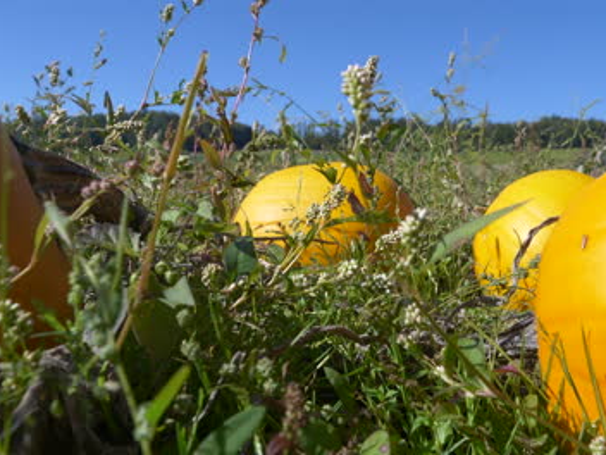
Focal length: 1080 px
Between the yellow pumpkin at column 312, row 190 and the green leaf at column 469, row 231, the one more in the foreground is the green leaf.
Setting the yellow pumpkin at column 312, row 190 against the dried plant stem at column 164, row 197, the bigger one is the yellow pumpkin.
In camera coordinates, the dried plant stem at column 164, row 197 has a depth of 68 cm.
